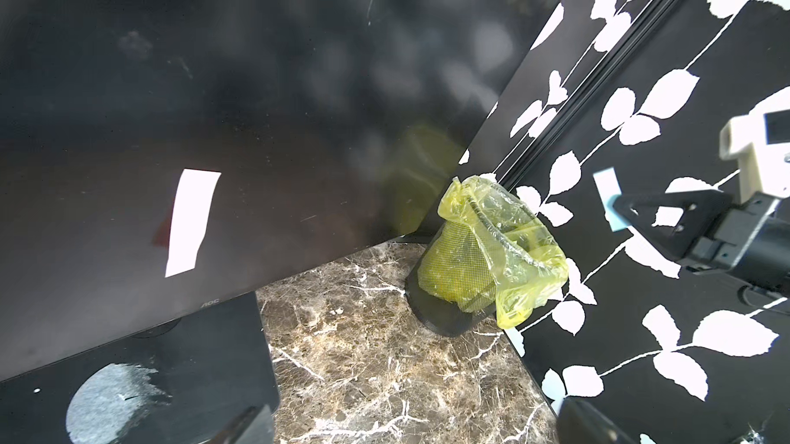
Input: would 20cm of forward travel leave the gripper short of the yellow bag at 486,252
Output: yes
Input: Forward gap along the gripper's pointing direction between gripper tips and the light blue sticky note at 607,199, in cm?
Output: 25.2cm
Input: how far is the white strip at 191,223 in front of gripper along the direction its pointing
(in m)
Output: 0.116m
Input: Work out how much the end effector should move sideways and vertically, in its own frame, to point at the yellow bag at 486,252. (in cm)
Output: right by 13.1cm / down by 13.4cm
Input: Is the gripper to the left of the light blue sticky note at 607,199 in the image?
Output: yes
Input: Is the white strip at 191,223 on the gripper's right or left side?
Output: left
